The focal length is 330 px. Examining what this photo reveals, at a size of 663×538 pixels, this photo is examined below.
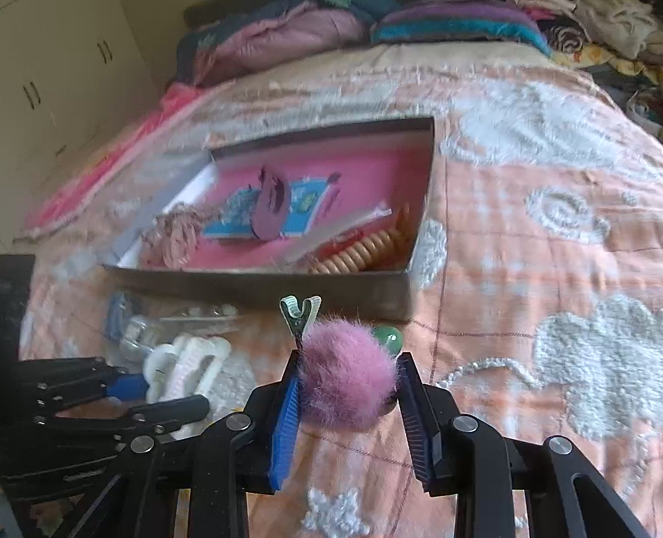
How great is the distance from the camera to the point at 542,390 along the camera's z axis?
0.135 meters

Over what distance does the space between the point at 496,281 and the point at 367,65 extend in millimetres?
793

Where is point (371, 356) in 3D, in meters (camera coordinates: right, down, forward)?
(0.013, 0.028, 0.102)

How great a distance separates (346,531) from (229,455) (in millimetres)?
102

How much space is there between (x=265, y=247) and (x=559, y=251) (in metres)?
0.227

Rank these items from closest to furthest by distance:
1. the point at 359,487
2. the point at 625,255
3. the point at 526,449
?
1. the point at 526,449
2. the point at 359,487
3. the point at 625,255

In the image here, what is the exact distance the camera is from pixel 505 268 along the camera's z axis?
0.622ft

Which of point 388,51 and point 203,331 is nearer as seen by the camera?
point 203,331

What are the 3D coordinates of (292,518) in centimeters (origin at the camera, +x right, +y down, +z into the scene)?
(-2.2, 12.5, 12.7)

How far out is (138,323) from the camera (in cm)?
22.0

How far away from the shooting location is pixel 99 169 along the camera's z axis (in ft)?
2.405

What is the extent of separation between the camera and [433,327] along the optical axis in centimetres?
18.1

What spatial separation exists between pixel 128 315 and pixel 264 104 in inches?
21.56

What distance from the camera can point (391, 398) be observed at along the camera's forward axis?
0.103 metres

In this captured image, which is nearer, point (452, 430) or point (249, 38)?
point (452, 430)

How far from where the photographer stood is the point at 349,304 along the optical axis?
0.609 feet

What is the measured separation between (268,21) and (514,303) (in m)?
1.452

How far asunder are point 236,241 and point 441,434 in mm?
249

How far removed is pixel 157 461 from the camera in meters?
0.059

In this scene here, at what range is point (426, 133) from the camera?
1.016 feet

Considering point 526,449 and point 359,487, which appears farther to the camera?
point 359,487

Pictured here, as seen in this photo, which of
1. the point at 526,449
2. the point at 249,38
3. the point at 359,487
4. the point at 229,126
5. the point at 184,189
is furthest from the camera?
the point at 249,38

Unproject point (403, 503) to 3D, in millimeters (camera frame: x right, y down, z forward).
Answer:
(32, 109, 119)
